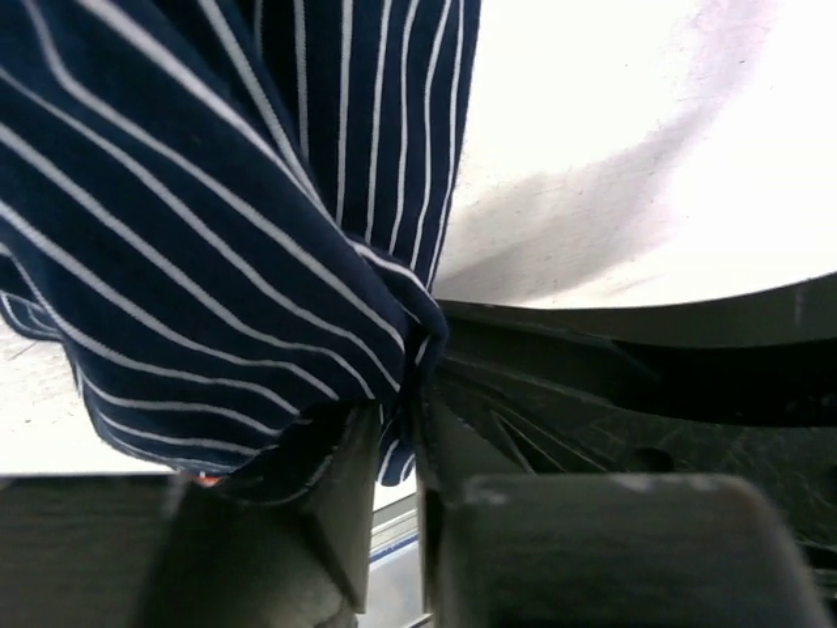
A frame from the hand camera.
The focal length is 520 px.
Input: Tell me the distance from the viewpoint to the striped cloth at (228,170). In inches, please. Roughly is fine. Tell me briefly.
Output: 3 inches from the camera.
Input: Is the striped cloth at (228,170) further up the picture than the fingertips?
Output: Yes.
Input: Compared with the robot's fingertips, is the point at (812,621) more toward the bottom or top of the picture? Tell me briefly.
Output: The point at (812,621) is closer to the bottom edge than the robot's fingertips.
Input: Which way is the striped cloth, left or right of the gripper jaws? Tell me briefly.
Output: I'd say left.
